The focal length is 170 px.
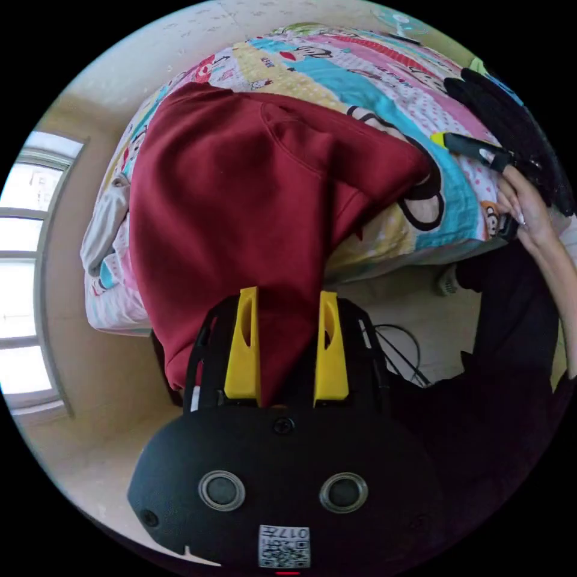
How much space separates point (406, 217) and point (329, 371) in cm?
16.1

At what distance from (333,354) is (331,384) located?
16 millimetres

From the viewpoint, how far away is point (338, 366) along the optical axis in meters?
0.072

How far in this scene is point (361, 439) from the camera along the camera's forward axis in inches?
1.61

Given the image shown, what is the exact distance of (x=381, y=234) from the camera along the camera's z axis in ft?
0.495

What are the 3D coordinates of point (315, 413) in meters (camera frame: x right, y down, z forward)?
(0.008, 0.041, 0.049)

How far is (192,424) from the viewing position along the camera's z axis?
43 mm

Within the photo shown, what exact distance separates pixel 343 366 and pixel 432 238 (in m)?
0.182

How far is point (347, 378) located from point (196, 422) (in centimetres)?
6.3

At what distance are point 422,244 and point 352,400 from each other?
0.185m

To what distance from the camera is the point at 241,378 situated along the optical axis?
66 mm

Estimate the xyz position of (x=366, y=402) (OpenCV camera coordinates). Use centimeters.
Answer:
(3.1, 4.5, 5.8)

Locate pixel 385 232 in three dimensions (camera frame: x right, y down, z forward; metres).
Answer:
(0.094, -0.062, 0.149)

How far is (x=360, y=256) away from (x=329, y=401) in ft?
0.502

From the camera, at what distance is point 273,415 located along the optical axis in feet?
0.159

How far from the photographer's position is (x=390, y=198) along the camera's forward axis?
0.129 m

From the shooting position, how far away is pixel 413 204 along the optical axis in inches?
5.02

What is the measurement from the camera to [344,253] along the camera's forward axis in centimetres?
17.2
